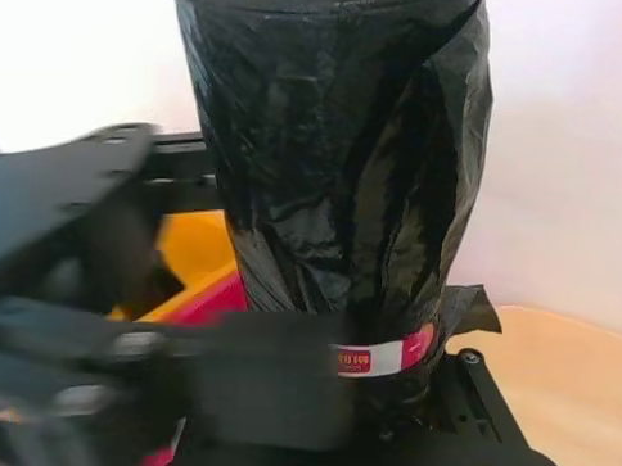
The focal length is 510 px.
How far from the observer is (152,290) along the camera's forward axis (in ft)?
1.450

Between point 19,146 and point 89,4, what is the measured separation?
323 millimetres

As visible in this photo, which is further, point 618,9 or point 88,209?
point 618,9

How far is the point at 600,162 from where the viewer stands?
0.968 ft

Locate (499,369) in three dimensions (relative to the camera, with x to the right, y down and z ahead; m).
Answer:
(0.144, 0.104, 0.388)

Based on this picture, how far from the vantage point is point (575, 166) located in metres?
0.305

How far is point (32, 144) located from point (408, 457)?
744 mm

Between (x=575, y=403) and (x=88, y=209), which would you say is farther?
(x=575, y=403)

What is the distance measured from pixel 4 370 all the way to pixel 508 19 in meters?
0.303

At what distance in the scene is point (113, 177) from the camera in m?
0.117

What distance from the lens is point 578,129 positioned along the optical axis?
293 millimetres

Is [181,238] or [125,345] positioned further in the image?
[181,238]

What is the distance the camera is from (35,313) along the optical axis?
81 mm

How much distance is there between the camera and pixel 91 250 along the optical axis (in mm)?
106

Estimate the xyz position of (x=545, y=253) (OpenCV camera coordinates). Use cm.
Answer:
(16.2, 1.4, 34.5)

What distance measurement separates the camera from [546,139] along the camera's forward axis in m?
0.308

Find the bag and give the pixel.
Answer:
(342,158)

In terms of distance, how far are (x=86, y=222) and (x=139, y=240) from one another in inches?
0.74
